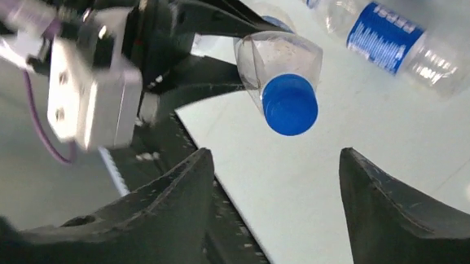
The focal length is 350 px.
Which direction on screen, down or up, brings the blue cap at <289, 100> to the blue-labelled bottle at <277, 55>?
up

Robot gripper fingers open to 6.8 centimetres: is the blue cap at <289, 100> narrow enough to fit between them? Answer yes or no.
yes

